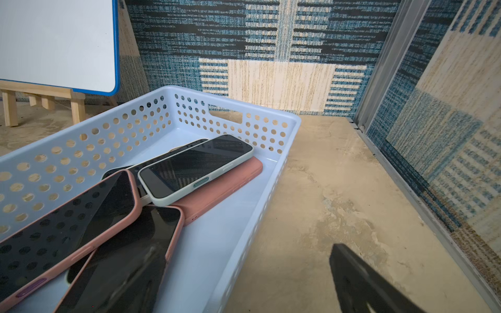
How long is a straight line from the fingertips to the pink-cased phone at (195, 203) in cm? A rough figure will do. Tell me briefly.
Distance is 15 cm.
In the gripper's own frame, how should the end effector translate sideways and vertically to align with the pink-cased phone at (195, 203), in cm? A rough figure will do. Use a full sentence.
It's 7 cm left and 6 cm down in the gripper's frame.
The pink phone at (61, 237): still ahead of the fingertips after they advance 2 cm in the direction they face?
yep
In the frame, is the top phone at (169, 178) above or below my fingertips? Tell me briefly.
The top phone at (169, 178) appears above the fingertips in the frame.
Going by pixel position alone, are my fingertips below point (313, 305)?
Nope.
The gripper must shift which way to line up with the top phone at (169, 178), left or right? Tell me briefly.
I'd say left.
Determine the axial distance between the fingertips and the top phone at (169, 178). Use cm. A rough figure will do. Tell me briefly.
12 cm forward.
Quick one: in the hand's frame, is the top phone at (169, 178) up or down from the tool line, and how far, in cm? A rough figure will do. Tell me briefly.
You'd move 4 cm down.
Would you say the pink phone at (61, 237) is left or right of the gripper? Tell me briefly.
left
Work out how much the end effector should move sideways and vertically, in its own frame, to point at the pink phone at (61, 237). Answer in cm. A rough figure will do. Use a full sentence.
It's 17 cm left and 5 cm down in the gripper's frame.
